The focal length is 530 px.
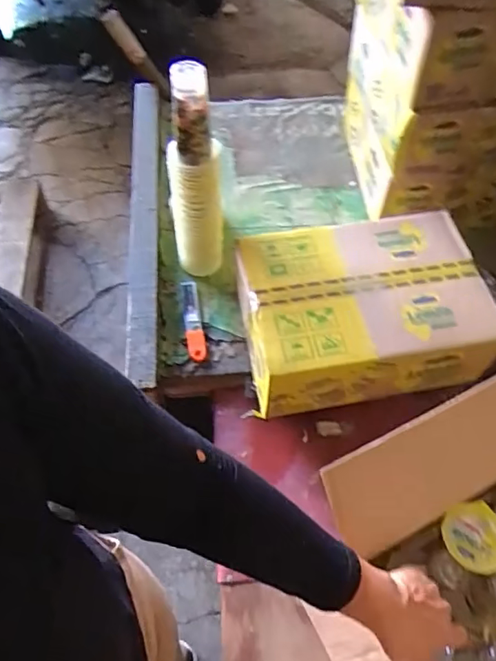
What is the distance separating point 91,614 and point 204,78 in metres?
0.566

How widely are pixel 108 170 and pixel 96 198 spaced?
0.181 meters

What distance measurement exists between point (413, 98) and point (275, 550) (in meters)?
0.678

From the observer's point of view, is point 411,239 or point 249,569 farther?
point 411,239

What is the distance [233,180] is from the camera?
39.93 inches

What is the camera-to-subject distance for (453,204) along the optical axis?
0.940 m

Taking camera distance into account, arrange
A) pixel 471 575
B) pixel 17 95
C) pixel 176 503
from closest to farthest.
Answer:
1. pixel 176 503
2. pixel 471 575
3. pixel 17 95

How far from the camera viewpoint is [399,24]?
709 millimetres

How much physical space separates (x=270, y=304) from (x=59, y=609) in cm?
43.9

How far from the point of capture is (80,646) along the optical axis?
0.398m

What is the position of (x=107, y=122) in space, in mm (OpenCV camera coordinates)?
(-577, -854, 2167)

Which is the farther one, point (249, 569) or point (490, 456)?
point (490, 456)

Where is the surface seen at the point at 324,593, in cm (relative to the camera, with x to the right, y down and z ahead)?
(6.6, 23.0, 45.9)

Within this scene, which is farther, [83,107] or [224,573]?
[83,107]

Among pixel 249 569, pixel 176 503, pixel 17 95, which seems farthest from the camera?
pixel 17 95

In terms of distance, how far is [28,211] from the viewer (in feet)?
6.178

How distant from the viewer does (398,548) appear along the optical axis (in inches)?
27.27

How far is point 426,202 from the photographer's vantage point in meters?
0.935

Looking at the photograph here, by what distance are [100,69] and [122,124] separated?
577mm

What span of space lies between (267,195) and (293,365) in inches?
17.70

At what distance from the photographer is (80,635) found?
0.399 meters

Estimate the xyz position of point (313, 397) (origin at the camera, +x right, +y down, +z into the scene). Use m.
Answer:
(0.093, 0.095, 0.747)

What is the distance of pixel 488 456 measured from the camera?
71.7 centimetres
